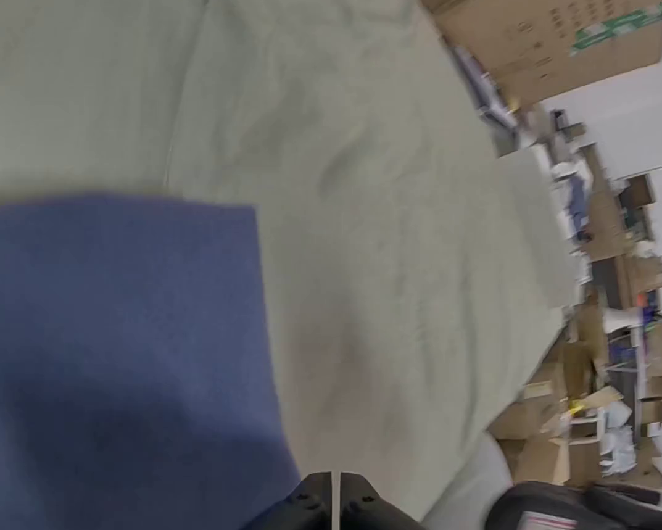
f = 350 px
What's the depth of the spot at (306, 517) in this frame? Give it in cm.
7.0 centimetres
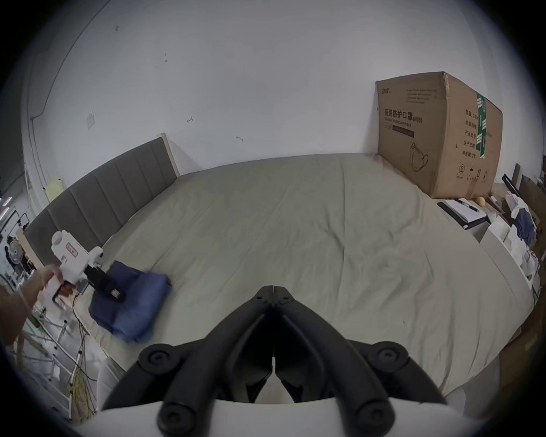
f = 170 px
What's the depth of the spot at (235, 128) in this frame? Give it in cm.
95.9 centimetres
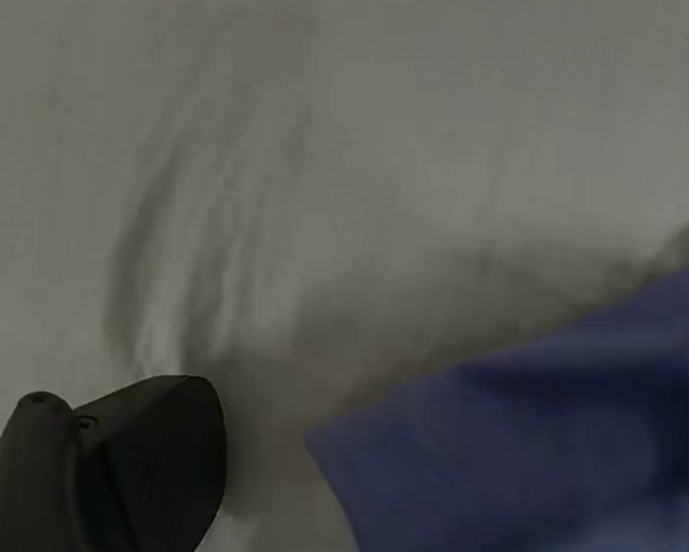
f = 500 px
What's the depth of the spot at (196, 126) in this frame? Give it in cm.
10.2 centimetres
